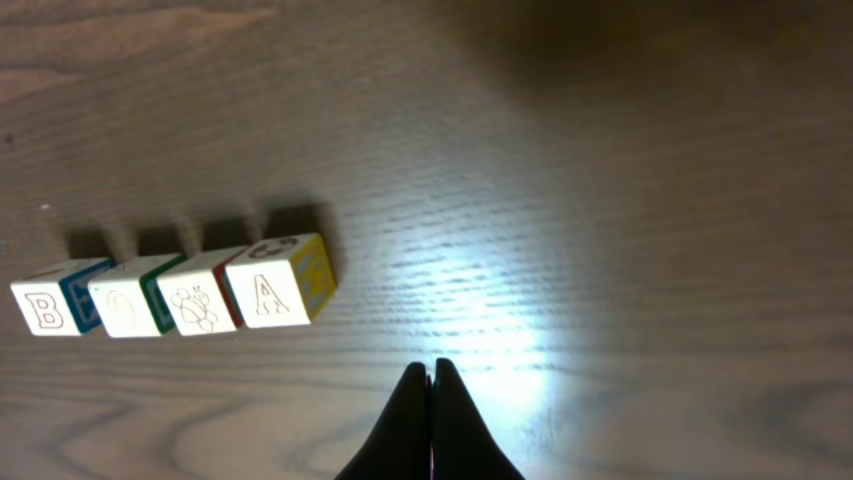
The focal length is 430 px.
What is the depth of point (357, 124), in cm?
17.2
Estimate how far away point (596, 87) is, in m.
0.149
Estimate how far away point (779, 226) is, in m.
0.152
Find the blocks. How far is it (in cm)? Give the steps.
Location: (173, 290)
Endpoints: (199, 254), (209, 332)
Size in pixels = sqrt((209 - 199)**2 + (332 - 254)**2) = 79 px
Physical size ~ 3.6 cm
Distance = focal length * physical size / size in pixels = 430 * 3.6 / 79 = 19.6 cm
